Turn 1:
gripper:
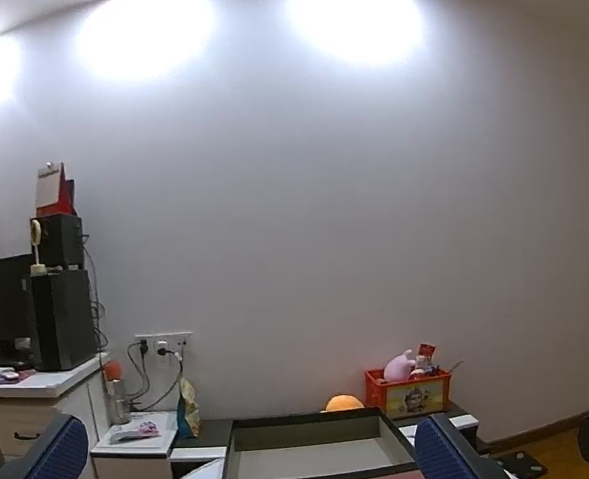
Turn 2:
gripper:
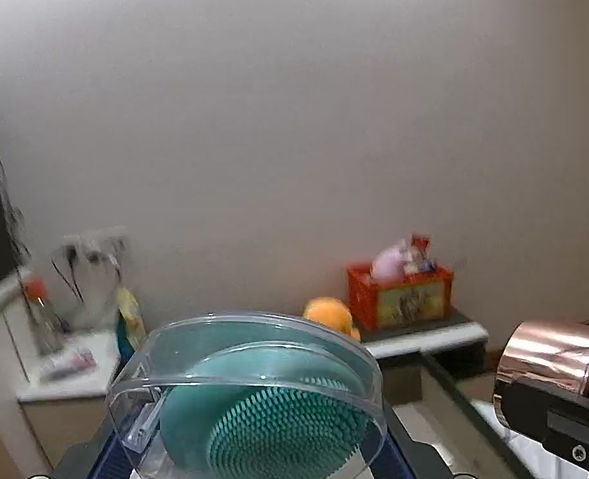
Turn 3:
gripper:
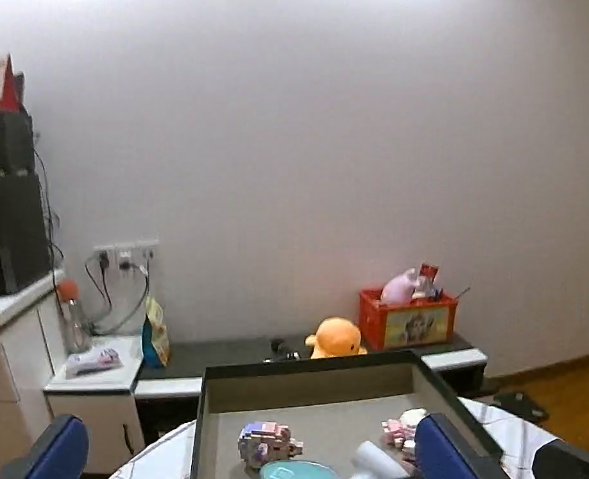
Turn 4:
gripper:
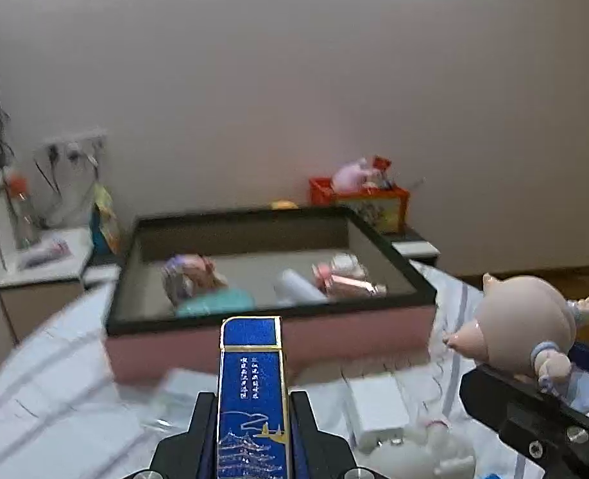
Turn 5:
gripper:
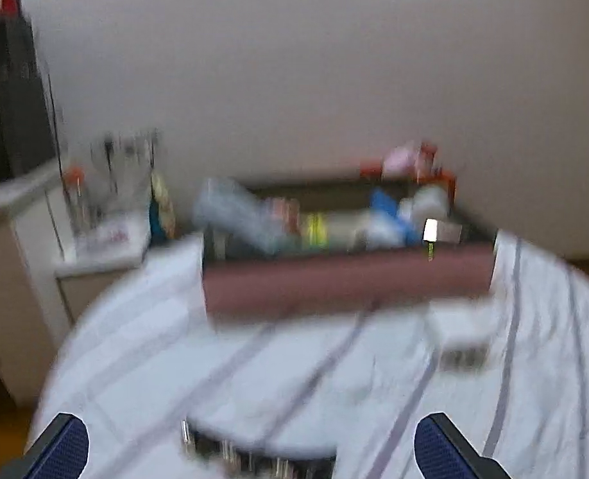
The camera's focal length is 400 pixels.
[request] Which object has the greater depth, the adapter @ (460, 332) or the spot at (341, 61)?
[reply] Probably the spot at (341, 61).
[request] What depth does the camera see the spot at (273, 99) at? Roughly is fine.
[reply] 1.4 meters or so.
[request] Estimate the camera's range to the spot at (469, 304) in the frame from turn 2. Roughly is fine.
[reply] It's roughly 1.6 meters from the lens.
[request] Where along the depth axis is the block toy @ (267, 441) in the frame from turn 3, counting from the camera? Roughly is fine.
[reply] Depth: 0.3 meters.
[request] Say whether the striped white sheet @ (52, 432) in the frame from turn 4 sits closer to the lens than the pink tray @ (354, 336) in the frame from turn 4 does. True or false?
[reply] true
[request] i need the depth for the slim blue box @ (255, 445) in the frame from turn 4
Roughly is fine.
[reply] Approximately 0.1 meters.
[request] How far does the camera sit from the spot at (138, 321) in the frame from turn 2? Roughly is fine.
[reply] 1.1 meters or so.
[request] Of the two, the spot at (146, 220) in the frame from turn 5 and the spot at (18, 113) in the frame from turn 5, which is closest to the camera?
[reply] The spot at (18, 113) in the frame from turn 5 sits closer.
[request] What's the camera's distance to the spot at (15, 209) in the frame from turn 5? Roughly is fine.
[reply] Maybe 0.9 meters.
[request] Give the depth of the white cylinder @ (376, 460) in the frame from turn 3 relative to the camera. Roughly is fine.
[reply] Roughly 0.3 meters.
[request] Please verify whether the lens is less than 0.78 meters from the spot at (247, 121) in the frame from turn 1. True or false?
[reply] false
